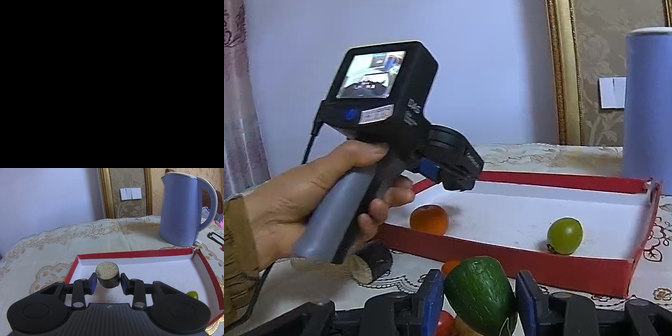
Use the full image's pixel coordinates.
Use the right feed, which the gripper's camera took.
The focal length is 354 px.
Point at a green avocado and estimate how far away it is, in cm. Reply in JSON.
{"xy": [480, 295], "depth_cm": 12.4}
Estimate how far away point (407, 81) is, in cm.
25.1
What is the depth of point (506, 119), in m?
1.12
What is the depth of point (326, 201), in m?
0.25
